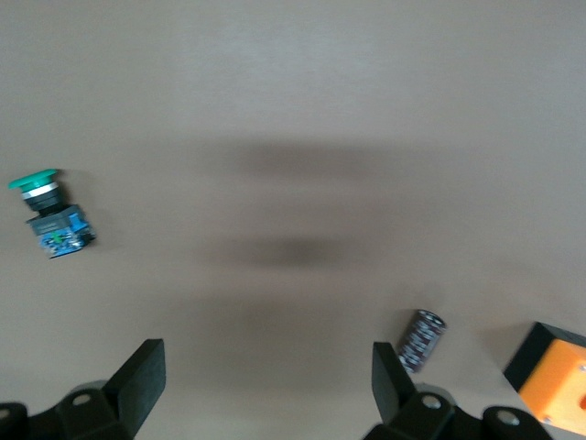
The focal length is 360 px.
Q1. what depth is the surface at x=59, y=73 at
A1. Approximately 31cm

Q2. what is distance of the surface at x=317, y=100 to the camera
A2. Approximately 31cm

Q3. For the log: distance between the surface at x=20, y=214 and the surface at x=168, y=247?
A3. Approximately 15cm

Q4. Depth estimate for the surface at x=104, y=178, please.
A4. Approximately 34cm

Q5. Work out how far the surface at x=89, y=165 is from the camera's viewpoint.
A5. Approximately 33cm

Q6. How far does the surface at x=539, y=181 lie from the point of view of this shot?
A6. Approximately 34cm

